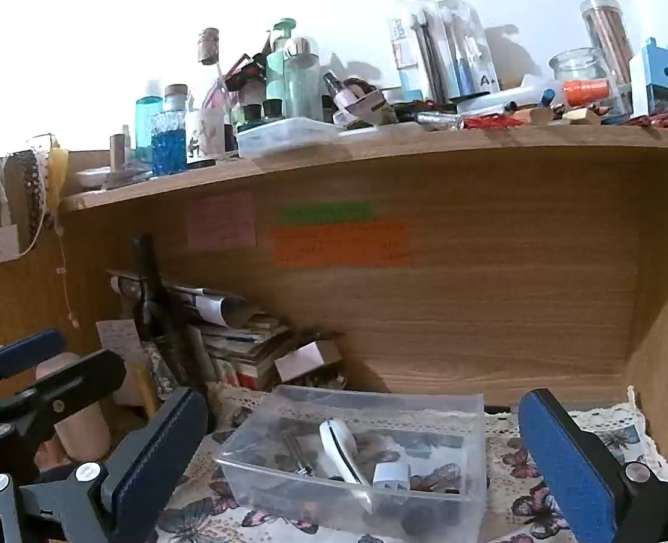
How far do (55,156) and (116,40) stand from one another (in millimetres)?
422

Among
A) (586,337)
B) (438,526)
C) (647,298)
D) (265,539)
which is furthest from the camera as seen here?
(586,337)

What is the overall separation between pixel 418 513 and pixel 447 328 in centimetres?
28.0

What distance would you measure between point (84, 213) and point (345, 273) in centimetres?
42.0

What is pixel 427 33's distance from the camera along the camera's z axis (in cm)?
37.1

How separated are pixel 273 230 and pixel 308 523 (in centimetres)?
40.2

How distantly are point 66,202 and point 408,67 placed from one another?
487 mm

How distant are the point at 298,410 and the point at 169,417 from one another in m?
0.414

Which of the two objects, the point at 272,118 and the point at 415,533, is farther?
the point at 272,118

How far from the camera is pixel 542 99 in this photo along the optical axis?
8.51 inches

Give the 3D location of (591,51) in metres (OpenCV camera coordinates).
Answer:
(0.245, -0.222, 0.252)

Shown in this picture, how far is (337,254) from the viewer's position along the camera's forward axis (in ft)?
1.734

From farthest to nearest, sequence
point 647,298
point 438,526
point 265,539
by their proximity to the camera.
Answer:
point 647,298
point 265,539
point 438,526

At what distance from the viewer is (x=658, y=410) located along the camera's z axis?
10.68 inches

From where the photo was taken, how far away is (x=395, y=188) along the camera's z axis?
476mm

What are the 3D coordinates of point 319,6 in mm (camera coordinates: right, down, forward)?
(-30, -402, 462)

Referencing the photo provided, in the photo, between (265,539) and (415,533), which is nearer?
(415,533)

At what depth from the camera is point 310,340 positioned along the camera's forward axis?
0.512 m

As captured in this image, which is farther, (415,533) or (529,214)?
(529,214)

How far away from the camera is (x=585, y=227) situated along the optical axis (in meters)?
0.393

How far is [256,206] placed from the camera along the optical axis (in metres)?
0.557

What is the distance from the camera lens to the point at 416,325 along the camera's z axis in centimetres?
51.0

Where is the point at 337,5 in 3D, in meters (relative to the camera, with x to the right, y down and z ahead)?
(-0.003, -0.396, 0.453)
